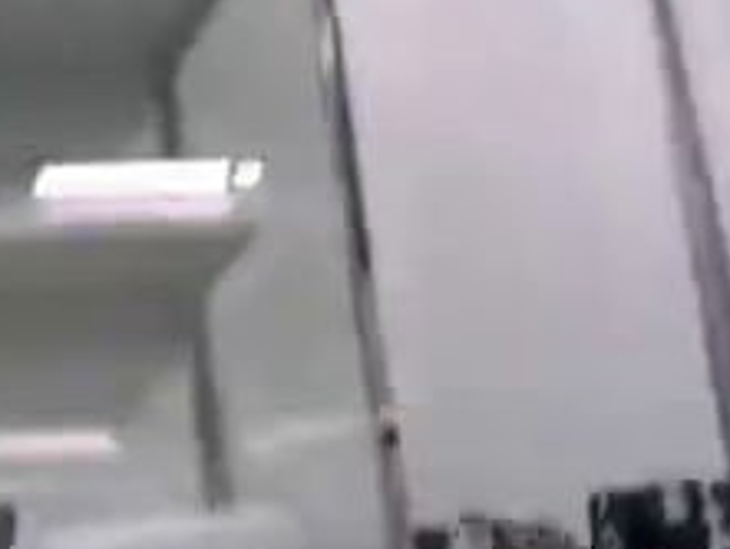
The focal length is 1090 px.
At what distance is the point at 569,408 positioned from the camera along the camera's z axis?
196.1 centimetres

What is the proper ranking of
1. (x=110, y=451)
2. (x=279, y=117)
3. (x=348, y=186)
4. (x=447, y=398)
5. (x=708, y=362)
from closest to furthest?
(x=348, y=186) → (x=279, y=117) → (x=110, y=451) → (x=447, y=398) → (x=708, y=362)

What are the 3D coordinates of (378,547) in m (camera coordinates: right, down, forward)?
(0.009, 0.251, 1.024)

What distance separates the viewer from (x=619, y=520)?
140.6cm

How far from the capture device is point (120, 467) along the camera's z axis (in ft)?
4.642

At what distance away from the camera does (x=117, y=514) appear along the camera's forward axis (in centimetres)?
139.4

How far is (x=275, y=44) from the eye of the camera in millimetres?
1235

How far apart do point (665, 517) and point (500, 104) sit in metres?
0.862

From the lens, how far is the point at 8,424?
136.3 cm

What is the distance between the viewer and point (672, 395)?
2.070m

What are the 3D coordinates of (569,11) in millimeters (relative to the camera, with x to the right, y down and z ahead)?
(375, -495, 2148)

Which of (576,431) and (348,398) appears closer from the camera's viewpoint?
(348,398)

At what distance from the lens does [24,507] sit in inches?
52.82

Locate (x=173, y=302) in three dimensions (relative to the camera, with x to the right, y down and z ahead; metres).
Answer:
(-0.266, 0.039, 1.486)

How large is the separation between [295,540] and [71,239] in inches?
15.23

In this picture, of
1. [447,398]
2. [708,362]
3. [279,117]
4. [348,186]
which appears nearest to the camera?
[348,186]

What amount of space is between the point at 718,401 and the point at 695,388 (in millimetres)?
51

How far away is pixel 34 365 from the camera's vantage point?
1.398 metres

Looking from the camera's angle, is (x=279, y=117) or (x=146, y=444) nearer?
(x=279, y=117)

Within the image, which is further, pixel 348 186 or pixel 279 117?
pixel 279 117

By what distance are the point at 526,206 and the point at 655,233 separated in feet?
0.897

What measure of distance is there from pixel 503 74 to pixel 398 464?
1185 millimetres

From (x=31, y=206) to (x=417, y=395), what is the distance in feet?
2.886
